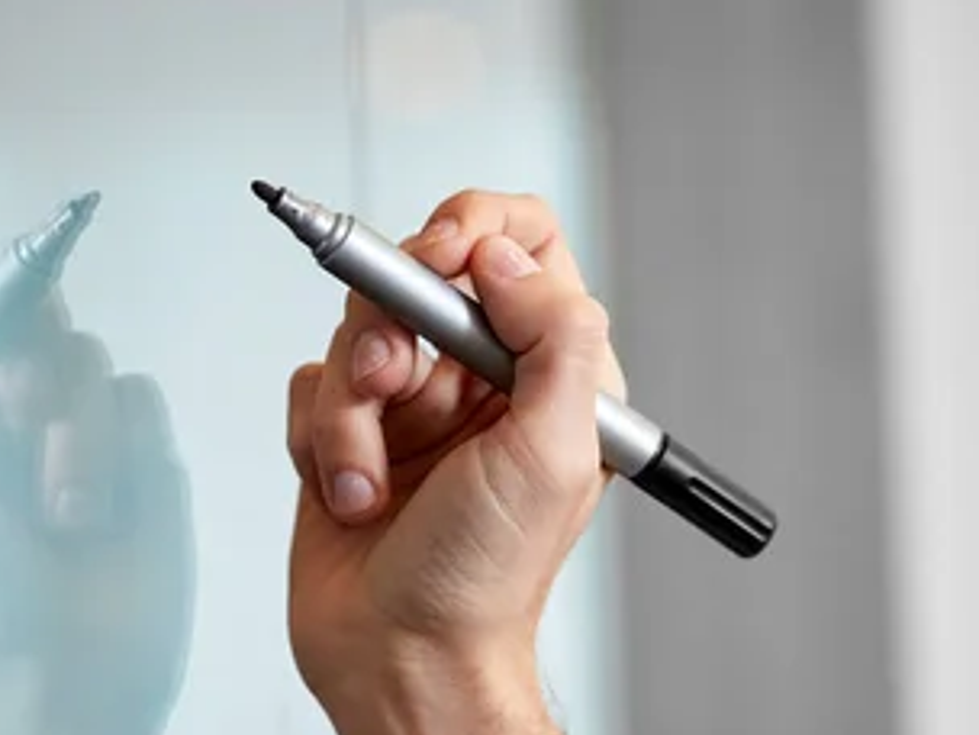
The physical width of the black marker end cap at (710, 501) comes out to 1.4 centimetres.
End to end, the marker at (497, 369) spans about 14.5 centimetres.
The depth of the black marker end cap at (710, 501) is 68.3 centimetres.
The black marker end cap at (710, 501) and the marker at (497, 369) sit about 6.7 centimetres from each other.
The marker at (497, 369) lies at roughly 65.4 centimetres from the camera.
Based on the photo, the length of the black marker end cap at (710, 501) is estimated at 3.5 centimetres.
